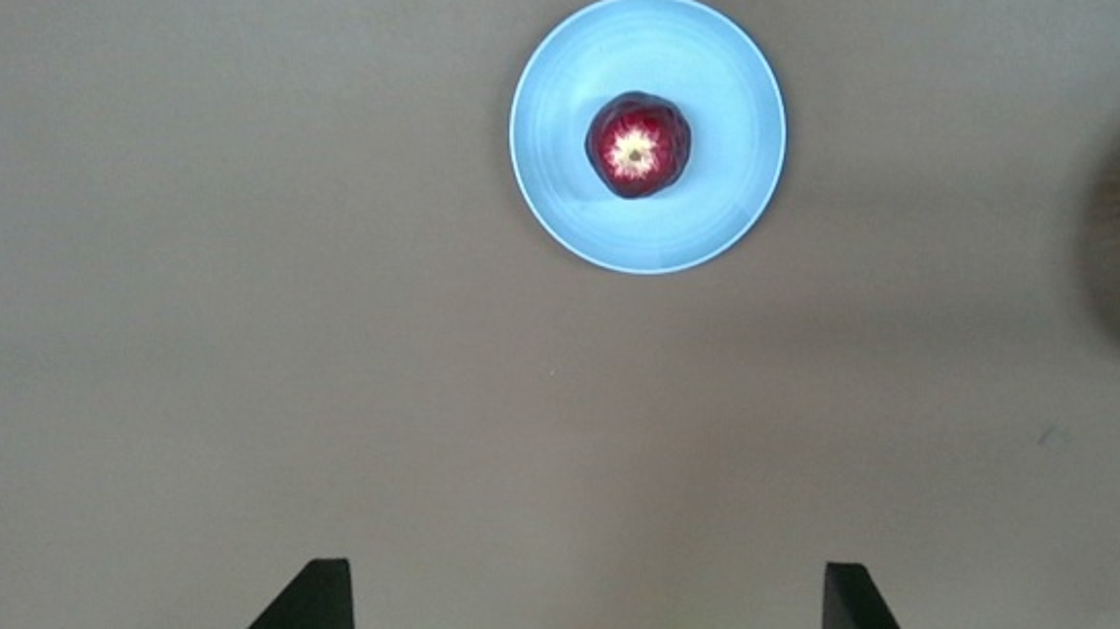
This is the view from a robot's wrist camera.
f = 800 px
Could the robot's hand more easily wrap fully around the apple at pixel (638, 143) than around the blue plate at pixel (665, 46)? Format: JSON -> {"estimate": "yes"}
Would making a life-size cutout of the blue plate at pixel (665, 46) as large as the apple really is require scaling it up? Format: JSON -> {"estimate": "no"}
